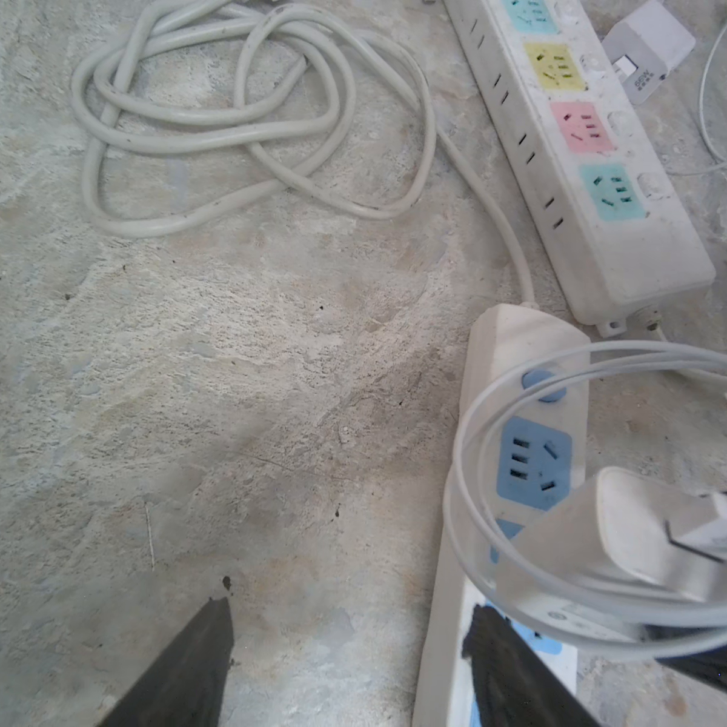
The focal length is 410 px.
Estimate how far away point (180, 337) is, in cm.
18.3
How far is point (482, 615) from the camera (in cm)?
8.7
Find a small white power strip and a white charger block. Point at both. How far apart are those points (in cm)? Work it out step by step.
Small white power strip: at (622, 243), depth ≈ 21.9 cm
White charger block: at (646, 43), depth ≈ 28.4 cm
Gap in the image plane ≈ 16.3 cm
Depth gap = 28.4 - 21.9 = 6.5 cm
Straight-line distance = √(gap in the image plane² + depth gap²) = √(16.3² + 6.5²) = 17.5 cm
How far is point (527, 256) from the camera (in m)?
0.243
